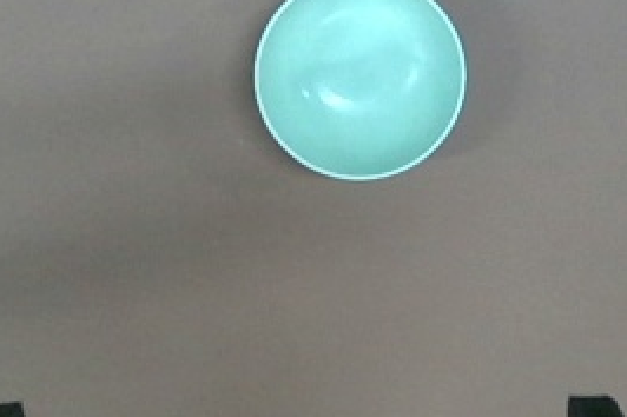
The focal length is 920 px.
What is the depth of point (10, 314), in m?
0.650
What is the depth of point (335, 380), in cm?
65.4
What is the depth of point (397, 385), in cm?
65.4
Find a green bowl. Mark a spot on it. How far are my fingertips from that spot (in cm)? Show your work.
Where the fingertips would meet: pixel (299, 415), depth: about 16.4 cm
Green bowl: pixel (361, 74), depth: about 61.0 cm
Ahead = object depth - fingertip depth = 61.0 - 16.4 = 44.6 cm
Right of the fingertips: about 1.2 cm
Down from the fingertips: about -6.6 cm
Total distance = sqrt(ahead^2 + right^2 + down^2) = sqrt(44.6^2 + 1.2^2 + (-6.6)^2) = 45.1 cm
